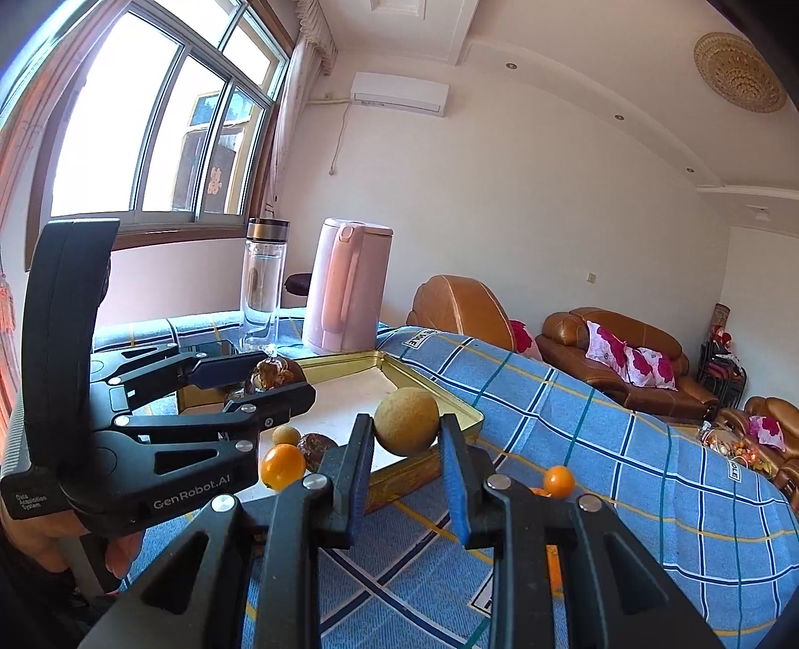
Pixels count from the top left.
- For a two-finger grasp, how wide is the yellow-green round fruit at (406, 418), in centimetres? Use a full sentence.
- The span of the yellow-green round fruit at (406, 418) from edge to edge is 2.4 centimetres.
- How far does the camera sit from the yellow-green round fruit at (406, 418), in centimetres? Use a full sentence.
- The yellow-green round fruit at (406, 418) appears at a camera distance of 11.0 centimetres.
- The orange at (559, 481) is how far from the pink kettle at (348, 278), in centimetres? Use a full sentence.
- Measured point to point, the pink kettle at (348, 278) and the orange at (559, 481) are 37.0 centimetres apart.
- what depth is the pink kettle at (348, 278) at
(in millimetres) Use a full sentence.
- Along the camera's viewing axis, the pink kettle at (348, 278) is 425 millimetres out.
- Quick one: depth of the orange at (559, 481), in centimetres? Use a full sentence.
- From the viewpoint of this photo, the orange at (559, 481) is 26.2 centimetres away.
